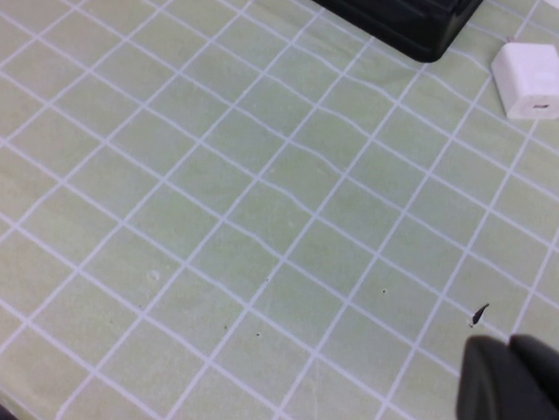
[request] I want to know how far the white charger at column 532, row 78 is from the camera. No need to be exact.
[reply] Roughly 44 cm
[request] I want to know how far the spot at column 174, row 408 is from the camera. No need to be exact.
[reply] Roughly 31 cm
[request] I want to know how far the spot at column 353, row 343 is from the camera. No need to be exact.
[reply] Roughly 35 cm
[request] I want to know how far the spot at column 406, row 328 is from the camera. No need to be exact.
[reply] Roughly 36 cm
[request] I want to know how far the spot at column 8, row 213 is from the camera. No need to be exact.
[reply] Roughly 35 cm
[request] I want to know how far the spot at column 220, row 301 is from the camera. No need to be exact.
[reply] Roughly 35 cm
